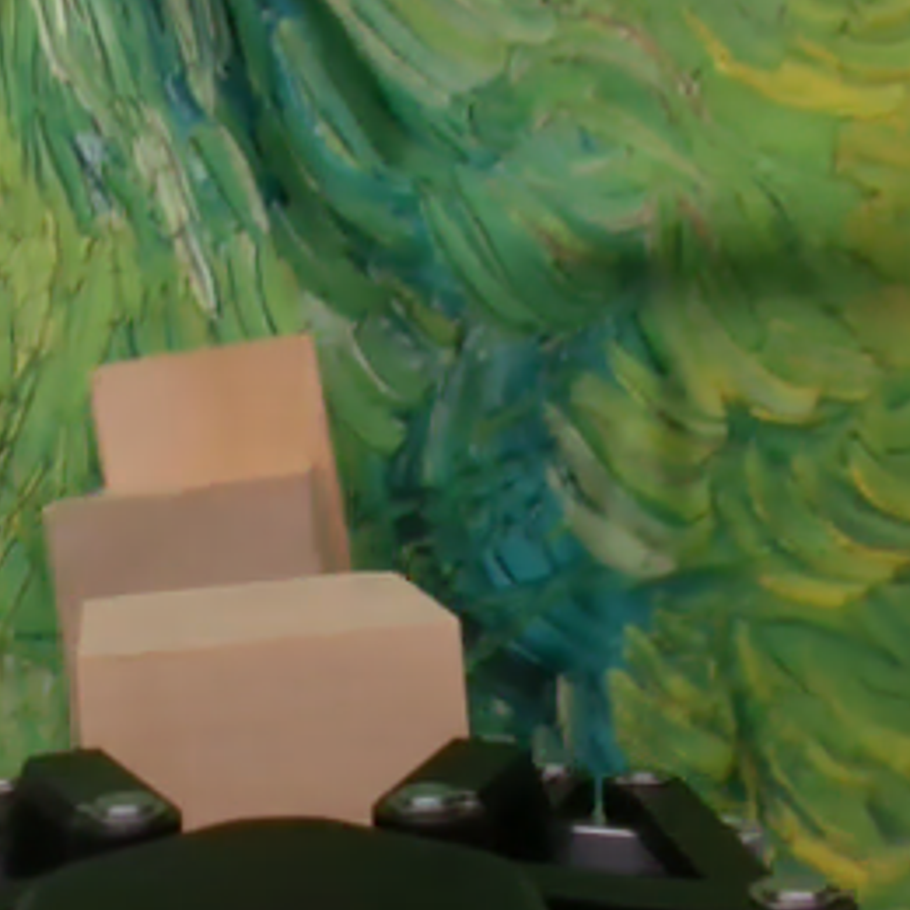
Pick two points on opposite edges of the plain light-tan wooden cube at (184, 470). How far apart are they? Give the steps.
Actual span ≈ 5.6 cm
Edge pixels: (106, 482), (331, 450)
Span in the image = √((331 - 106)² + (482 - 450)²) = 227 px
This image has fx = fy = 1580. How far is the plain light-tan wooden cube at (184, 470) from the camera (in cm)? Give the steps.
Distance = focal length × actual span / span in the image = 1580 × 5.6 / 227 = 39.0 cm
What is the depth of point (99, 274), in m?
0.45
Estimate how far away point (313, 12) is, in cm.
44.4
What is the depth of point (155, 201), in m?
0.45
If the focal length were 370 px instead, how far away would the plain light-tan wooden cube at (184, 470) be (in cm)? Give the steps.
Distance = focal length × actual span / span in the image = 370 × 5.6 / 227 = 9.1 cm
